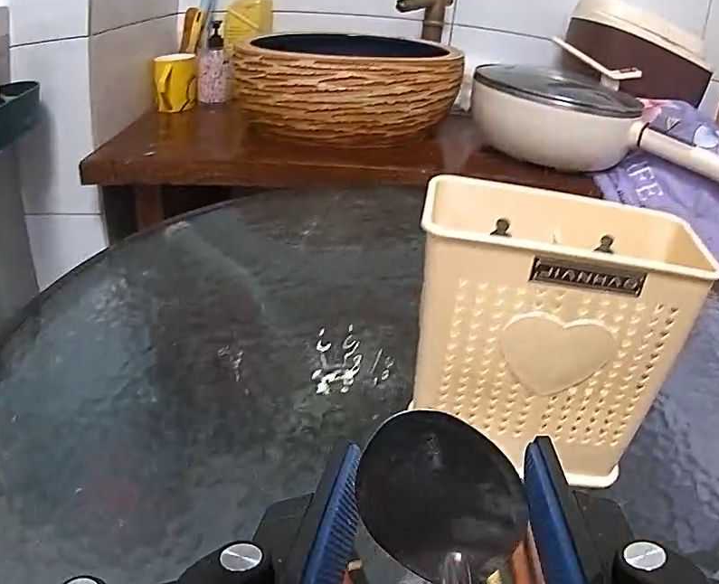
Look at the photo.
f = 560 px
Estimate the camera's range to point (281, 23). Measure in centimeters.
About 106.6 centimeters.
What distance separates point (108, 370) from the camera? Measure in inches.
About 14.8 inches.
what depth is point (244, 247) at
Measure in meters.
About 0.540 meters.
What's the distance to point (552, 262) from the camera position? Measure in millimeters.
About 228 millimeters.
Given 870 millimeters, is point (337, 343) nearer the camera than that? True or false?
True.
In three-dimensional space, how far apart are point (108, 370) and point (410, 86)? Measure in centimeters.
About 56.8 centimeters.
